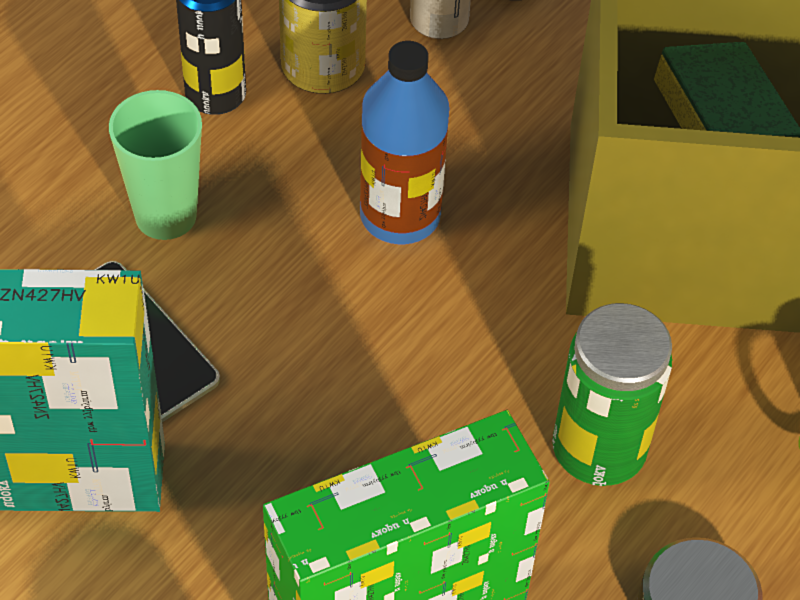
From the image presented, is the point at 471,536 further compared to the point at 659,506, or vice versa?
the point at 659,506

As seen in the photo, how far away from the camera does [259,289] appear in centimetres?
148.5

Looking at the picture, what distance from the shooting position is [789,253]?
1395 millimetres

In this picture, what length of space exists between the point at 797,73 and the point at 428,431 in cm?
42.5

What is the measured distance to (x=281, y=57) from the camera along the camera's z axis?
1605mm

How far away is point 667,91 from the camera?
144.4cm

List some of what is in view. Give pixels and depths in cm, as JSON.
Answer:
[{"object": "cup", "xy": [160, 179], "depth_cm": 143.4}, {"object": "jar", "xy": [612, 393], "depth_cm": 128.5}]

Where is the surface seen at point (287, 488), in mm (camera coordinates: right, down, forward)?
(-84, 141, 1381)

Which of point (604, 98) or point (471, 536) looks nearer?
point (471, 536)

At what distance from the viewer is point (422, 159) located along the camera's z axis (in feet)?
4.696

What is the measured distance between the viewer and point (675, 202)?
53.34 inches

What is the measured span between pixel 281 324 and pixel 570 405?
0.863ft

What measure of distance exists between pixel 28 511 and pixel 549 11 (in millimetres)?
662

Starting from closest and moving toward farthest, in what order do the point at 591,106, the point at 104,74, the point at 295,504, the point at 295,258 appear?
the point at 295,504, the point at 591,106, the point at 295,258, the point at 104,74

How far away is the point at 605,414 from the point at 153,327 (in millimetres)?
374

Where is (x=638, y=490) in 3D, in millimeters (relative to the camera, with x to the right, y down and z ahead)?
(179, 143, 1390)

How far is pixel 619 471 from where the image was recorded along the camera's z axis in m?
1.369

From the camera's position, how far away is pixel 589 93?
4.640 feet
